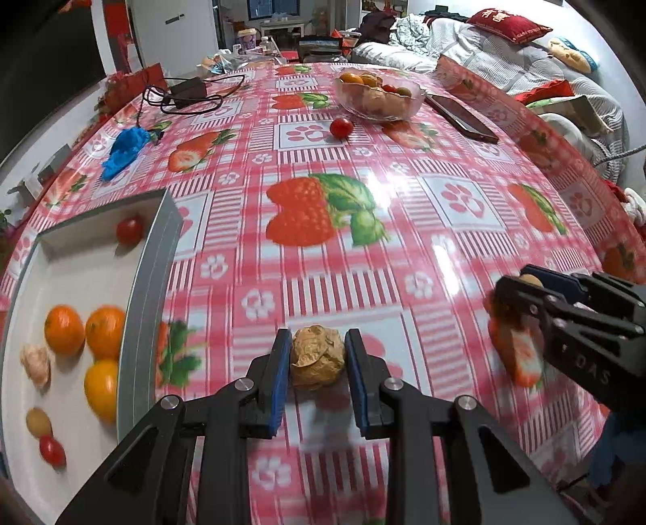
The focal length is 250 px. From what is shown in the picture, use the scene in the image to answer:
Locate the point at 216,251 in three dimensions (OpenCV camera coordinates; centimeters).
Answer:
(-6.8, -1.6, 15.8)

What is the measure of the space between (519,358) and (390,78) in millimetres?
384

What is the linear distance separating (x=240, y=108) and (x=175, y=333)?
33.0 cm

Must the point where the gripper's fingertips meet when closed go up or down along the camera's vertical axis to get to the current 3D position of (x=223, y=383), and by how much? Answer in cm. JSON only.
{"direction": "down", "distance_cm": 2.2}

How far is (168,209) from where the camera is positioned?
147 mm

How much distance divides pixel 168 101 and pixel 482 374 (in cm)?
54.3

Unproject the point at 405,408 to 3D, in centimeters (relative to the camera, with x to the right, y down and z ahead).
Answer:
(2.6, 3.9, 6.2)

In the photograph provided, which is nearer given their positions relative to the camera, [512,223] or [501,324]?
[501,324]

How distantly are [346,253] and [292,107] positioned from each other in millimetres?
261

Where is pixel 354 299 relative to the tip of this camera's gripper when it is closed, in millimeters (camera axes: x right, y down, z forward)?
(22, -21, 10)

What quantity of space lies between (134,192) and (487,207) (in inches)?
14.12

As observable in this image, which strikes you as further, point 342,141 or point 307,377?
point 342,141

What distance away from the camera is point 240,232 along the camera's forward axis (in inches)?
6.56

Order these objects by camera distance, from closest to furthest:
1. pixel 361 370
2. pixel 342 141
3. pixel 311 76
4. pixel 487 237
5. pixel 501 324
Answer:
pixel 361 370
pixel 501 324
pixel 487 237
pixel 342 141
pixel 311 76

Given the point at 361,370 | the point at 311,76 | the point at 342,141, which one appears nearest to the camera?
the point at 361,370

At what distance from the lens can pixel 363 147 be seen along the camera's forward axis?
0.225 m

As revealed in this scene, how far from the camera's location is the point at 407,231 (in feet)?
0.547

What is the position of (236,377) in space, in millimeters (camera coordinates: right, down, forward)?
(-42, 53, 117)

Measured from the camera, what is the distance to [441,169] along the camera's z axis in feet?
0.688

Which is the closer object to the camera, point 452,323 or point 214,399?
point 214,399

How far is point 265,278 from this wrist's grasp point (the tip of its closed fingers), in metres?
0.048

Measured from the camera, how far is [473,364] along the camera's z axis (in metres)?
0.116

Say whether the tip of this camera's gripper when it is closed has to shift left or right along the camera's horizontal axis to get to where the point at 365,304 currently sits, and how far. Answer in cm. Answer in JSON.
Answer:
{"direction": "right", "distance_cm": 2.8}

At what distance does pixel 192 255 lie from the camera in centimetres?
15.7

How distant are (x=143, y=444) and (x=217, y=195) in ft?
0.610

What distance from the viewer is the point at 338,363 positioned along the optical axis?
10.1 cm

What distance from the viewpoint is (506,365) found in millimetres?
113
